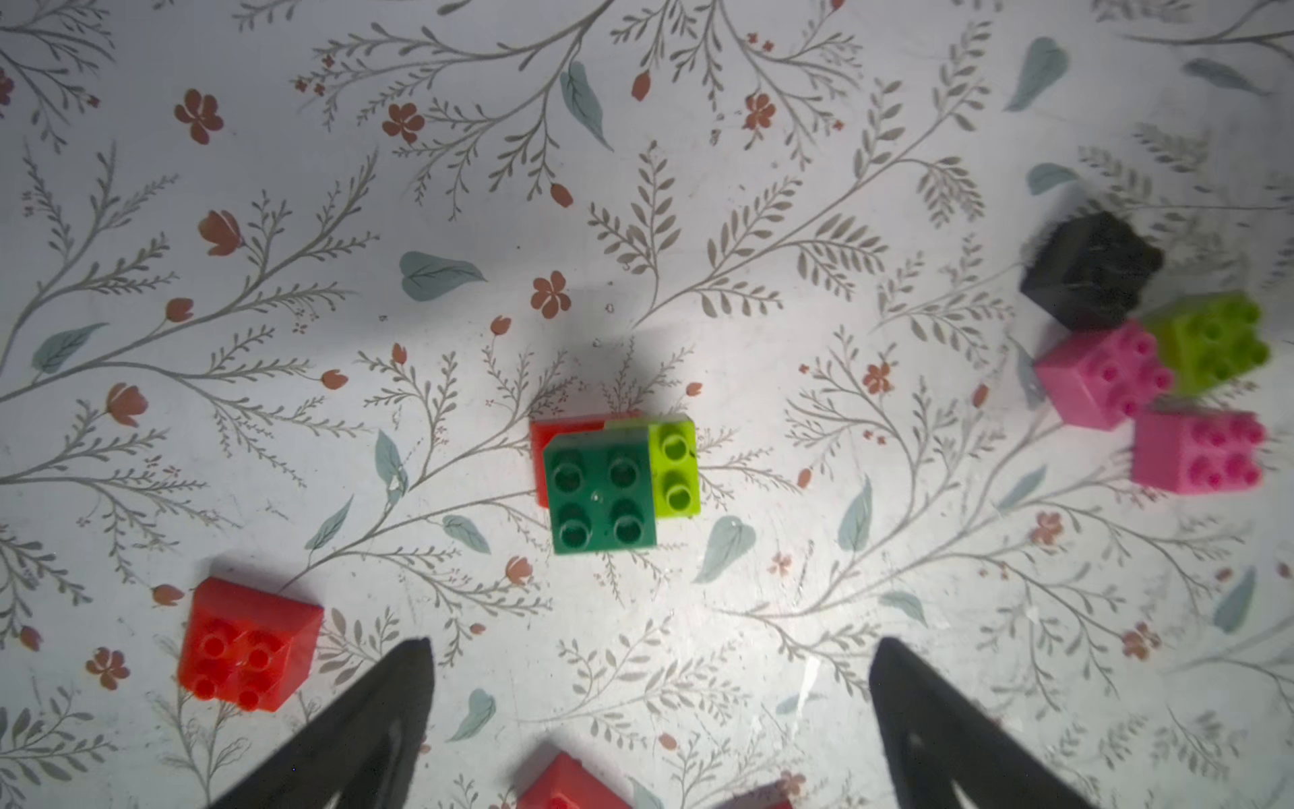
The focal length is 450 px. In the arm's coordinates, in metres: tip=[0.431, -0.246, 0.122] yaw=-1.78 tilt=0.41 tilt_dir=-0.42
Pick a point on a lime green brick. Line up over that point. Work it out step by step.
Lime green brick: pixel (1183, 330)
Spot straight below the gripper: (625, 510)
Gap right in the picture: about 0.234 m
Gap up in the picture: about 0.071 m
Picture right, in the arm's axes = (cos(yaw), sin(yaw)) = (cos(-1.78), sin(-1.78)) = (-0.208, -0.978)
Picture up, in the arm's axes = (-sin(yaw), cos(yaw)) = (0.978, -0.208)
Move = gap right * picture right + gap up * picture up = 0.234 * (-0.208, -0.978) + 0.071 * (0.978, -0.208) = (0.021, -0.244) m
Goal = tip + move = (0.431, -0.246) + (0.021, -0.244) = (0.452, -0.490) m
Length of the move = sqrt(0.021^2 + (-0.244)^2) = 0.245 m
Lined up before moving (within 0.02 m)? 0.245 >= 0.02, so no
